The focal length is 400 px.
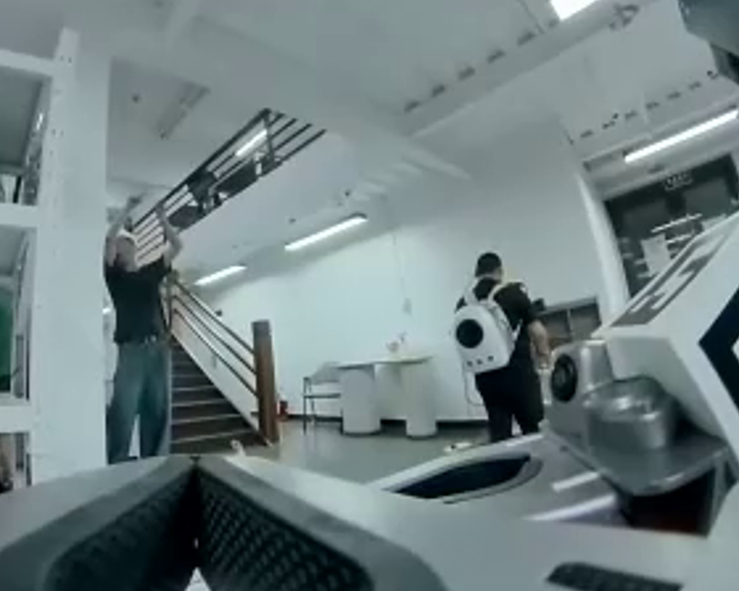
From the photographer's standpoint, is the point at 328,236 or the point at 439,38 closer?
the point at 439,38

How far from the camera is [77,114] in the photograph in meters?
1.060

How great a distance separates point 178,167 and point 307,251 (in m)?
2.011

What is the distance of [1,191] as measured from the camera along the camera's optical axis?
0.690 m

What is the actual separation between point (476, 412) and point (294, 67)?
337.4 cm

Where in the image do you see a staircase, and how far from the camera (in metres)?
(204, 341), 4.546 metres

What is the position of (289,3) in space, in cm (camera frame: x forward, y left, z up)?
(178.8, 29.6, 152.4)

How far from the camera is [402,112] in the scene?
10.188 ft

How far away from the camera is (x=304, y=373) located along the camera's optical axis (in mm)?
5064

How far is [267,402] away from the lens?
3.903 m

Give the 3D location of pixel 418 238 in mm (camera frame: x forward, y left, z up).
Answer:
(4441, -526, 593)

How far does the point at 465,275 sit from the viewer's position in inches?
164.51

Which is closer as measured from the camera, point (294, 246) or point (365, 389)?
point (365, 389)

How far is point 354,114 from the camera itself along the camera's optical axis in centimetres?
266.4

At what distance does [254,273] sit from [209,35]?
3.989 metres

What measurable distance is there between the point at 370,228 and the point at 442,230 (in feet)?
2.771

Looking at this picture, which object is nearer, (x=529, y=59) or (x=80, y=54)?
(x=80, y=54)

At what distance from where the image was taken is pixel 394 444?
3739 mm
